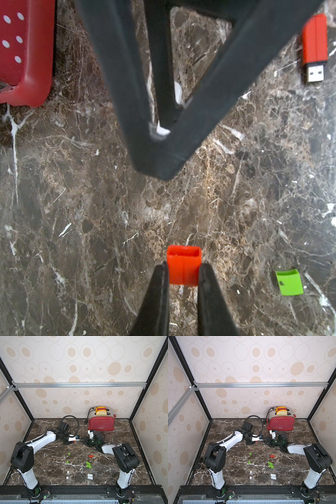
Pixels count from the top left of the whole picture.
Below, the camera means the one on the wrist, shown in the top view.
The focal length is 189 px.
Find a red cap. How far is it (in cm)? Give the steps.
Pixel: (184, 257)
Edges: (167, 264), (200, 266)
Span in the image = √((200 - 167)² + (266 - 264)²) = 33 px
True span ≈ 1.6 cm
Depth = focal length × true span / span in the image = 189 × 1.6 / 33 = 9.2 cm
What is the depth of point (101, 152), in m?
0.229
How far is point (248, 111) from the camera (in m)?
0.181
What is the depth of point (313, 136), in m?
0.165
